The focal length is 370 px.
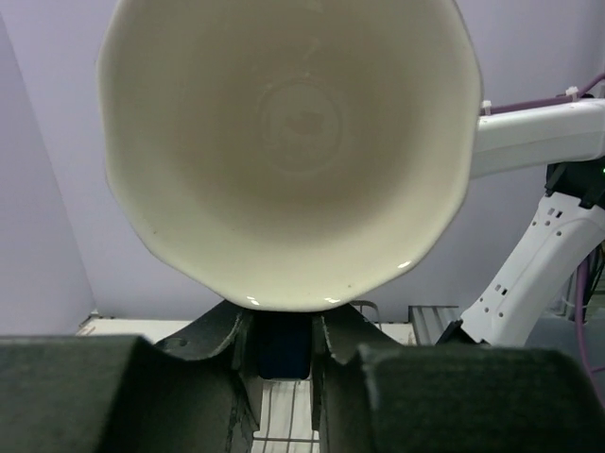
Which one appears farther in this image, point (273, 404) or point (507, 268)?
point (273, 404)

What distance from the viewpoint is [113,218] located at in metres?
0.792

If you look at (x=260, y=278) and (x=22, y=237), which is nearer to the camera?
(x=260, y=278)

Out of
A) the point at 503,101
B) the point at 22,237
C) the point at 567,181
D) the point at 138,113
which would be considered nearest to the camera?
the point at 138,113

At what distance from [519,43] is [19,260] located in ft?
3.128

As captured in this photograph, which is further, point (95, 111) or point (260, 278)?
point (95, 111)

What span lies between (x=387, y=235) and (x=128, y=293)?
34.97 inches

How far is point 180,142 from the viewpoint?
0.347 feet

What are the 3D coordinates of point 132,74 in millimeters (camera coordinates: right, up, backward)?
(-44, 39, -91)

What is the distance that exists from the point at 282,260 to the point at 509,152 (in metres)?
0.304

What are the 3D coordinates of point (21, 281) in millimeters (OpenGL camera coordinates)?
(-542, -99, -687)

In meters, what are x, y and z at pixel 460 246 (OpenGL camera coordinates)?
(0.297, -0.034, -0.716)

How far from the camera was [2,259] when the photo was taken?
0.653 m

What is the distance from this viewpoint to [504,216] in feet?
2.249

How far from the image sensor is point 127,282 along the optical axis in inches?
33.33

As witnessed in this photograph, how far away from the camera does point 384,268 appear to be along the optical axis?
0.098 metres

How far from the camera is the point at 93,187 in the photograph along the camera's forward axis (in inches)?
30.40

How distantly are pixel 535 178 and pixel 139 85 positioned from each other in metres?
0.723

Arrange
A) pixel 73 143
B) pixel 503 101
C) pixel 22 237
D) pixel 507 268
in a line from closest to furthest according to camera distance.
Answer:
pixel 507 268 → pixel 503 101 → pixel 22 237 → pixel 73 143

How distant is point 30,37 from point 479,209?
0.897m

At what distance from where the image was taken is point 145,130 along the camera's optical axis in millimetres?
97

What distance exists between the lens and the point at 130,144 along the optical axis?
0.094 meters

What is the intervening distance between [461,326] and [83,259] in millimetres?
806
